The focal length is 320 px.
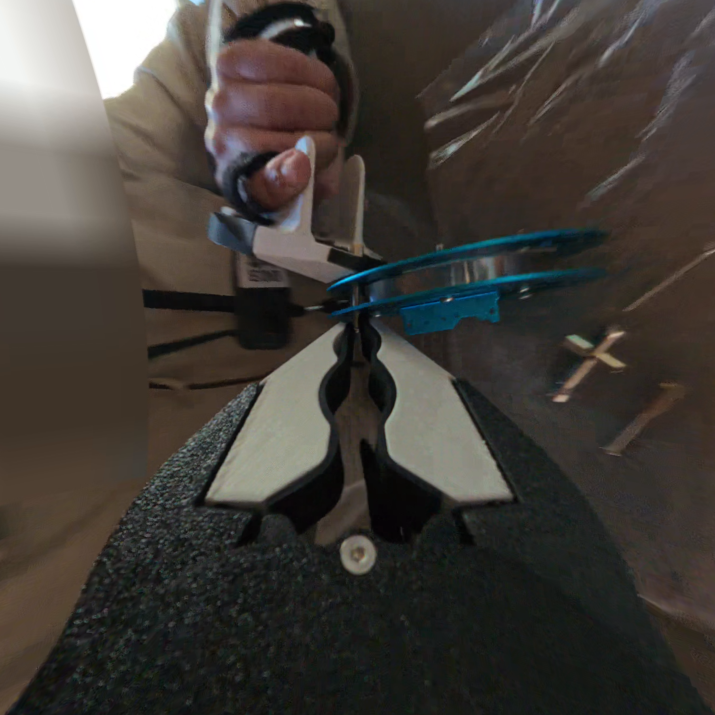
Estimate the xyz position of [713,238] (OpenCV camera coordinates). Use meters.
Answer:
(0.141, -0.047, 0.123)

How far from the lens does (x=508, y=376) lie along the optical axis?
196 mm

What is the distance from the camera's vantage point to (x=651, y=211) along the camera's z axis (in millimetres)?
136

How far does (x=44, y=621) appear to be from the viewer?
0.189m

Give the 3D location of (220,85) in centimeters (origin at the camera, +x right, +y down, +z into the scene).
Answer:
(-7.5, -14.9, 17.2)

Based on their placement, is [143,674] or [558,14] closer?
[143,674]

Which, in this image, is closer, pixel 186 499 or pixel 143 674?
pixel 143 674

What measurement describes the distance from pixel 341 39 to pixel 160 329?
0.906 feet

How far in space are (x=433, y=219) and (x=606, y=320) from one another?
0.418 ft

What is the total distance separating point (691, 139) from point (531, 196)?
0.062m

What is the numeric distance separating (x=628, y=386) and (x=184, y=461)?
0.185 meters

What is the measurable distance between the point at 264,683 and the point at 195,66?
45.9cm

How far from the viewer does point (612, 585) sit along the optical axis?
5.1 centimetres

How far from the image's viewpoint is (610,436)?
0.158 metres

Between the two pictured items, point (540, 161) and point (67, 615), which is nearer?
point (540, 161)

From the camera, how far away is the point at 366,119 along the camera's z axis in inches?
10.42

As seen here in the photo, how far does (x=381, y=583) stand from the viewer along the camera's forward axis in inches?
1.93

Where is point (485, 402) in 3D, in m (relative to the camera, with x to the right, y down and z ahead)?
(0.035, 0.012, 0.087)

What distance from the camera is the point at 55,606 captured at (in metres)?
0.193

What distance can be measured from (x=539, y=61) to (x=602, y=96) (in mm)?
42

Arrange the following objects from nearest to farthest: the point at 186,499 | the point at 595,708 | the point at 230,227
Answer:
1. the point at 595,708
2. the point at 186,499
3. the point at 230,227

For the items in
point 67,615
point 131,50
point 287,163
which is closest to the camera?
point 287,163

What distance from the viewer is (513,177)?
0.587 feet
